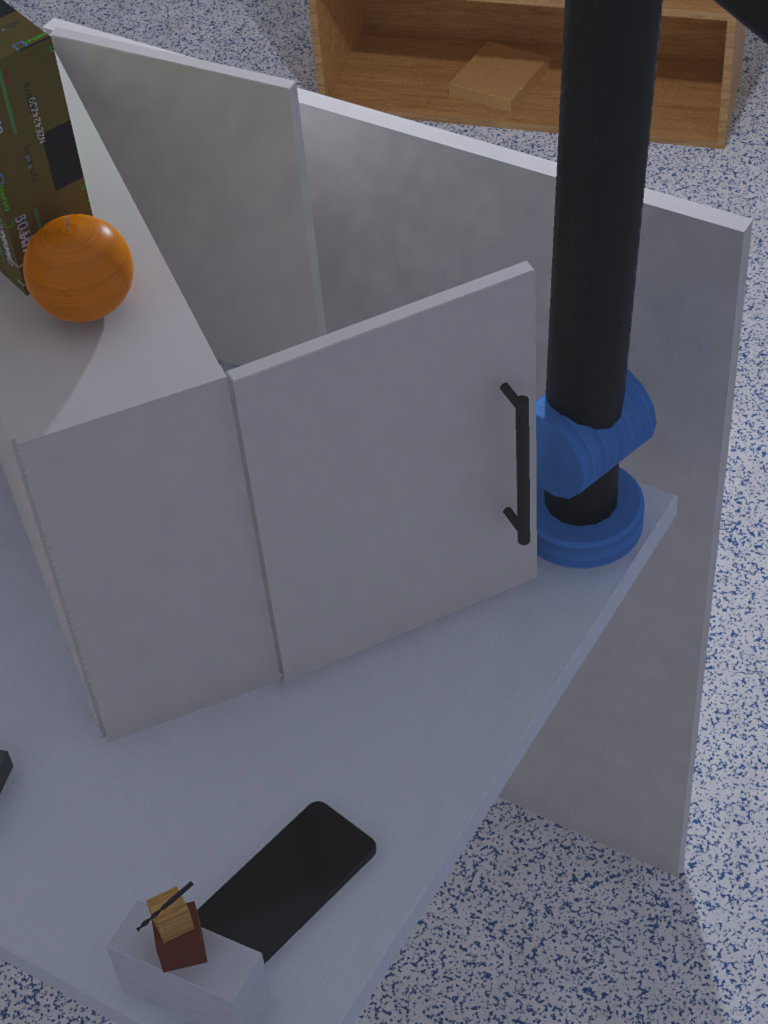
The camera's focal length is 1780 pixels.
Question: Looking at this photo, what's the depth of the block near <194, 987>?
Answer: 4.3 feet

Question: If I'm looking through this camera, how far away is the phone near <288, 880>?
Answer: 4.7 feet

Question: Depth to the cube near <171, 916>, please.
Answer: 4.2 feet

